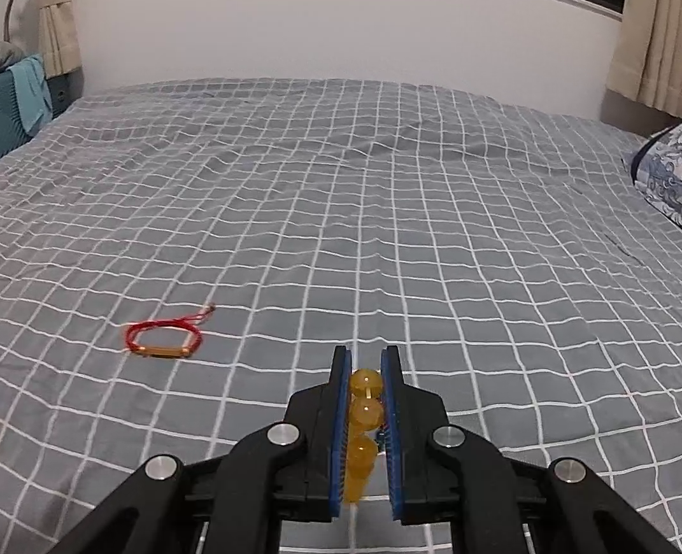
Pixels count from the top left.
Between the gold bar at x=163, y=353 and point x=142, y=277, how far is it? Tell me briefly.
~5.3 inches
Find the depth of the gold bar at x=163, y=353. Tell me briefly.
Approximately 12.0 inches.
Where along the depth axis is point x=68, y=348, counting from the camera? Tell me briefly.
About 11.9 inches.
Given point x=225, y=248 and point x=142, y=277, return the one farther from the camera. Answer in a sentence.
Point x=225, y=248 is the more distant one.
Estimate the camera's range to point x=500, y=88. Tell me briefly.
Around 38.3 inches.
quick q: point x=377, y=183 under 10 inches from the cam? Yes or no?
no
